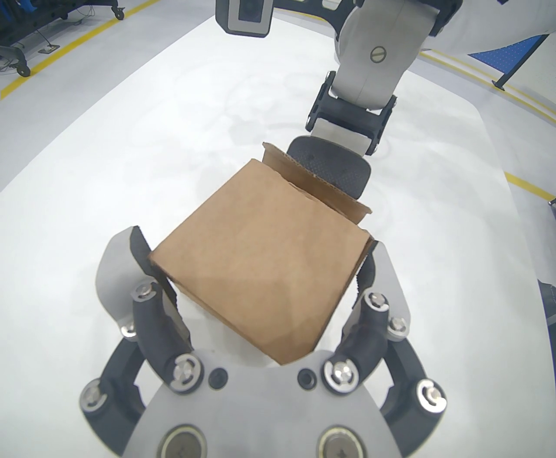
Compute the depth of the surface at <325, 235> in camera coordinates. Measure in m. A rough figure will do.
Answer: Approximately 0.10 m.
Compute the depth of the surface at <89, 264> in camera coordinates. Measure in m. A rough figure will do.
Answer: Approximately 0.15 m.
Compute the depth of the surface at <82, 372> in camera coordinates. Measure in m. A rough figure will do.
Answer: Approximately 0.12 m.
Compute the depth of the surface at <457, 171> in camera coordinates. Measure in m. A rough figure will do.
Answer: Approximately 0.29 m.
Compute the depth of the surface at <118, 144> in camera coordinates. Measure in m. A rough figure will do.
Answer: Approximately 0.21 m.
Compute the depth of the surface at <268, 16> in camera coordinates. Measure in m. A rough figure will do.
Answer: Approximately 0.13 m.
